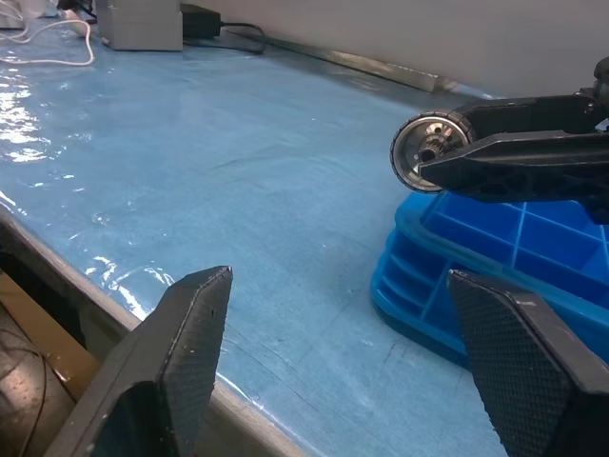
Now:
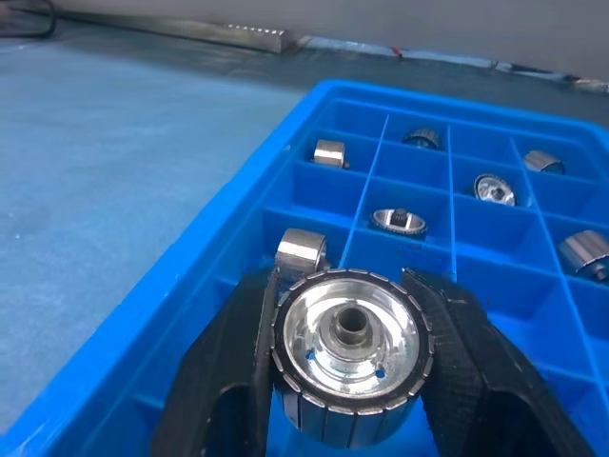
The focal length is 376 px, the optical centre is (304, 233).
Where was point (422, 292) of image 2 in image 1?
on the gripper
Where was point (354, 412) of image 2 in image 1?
moved
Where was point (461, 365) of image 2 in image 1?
on the gripper
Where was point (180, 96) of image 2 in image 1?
[365, 105]
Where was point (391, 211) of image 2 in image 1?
hidden
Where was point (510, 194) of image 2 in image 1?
out of view
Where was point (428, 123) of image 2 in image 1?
hidden
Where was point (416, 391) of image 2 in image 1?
on the gripper
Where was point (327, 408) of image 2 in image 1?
moved
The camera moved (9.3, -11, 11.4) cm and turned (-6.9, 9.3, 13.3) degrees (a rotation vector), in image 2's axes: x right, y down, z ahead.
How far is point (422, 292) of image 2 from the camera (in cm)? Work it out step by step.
In image 1: it moves with the camera, so can't triangulate
Estimated depth ≈ 8.3 cm
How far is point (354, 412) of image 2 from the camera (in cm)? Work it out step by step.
In image 1: it moved, so can't triangulate
Estimated depth ≈ 6.6 cm
